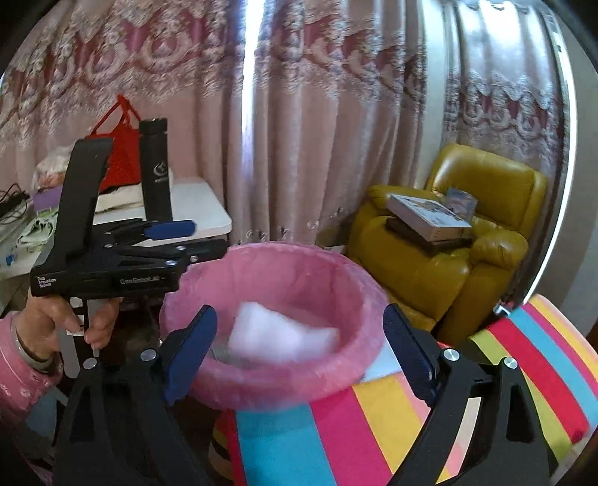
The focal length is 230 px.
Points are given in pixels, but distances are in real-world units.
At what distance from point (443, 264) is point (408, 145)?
879 mm

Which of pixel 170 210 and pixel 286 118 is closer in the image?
pixel 170 210

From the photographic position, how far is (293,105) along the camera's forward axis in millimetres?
846

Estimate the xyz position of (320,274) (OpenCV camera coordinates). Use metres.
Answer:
(0.030, 0.042, 0.344)

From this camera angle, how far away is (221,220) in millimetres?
492

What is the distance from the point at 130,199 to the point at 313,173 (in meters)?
0.83

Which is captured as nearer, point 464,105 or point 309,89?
point 309,89

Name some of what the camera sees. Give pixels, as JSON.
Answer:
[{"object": "pink sleeve", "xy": [24, 387]}, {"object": "white foam block", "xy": [277, 337]}]

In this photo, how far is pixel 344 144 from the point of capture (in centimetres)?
115.0

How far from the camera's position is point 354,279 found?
282mm

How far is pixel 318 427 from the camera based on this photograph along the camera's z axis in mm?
151

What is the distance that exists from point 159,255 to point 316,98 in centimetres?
106.8

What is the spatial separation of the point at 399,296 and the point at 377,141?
0.92 metres

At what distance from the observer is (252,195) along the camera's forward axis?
3.195 feet

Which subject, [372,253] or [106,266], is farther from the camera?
[372,253]

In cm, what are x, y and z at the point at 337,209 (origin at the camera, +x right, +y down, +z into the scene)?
(21.9, -22.1, 136.5)

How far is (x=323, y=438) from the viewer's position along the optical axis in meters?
0.14

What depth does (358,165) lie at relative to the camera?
1.28 m
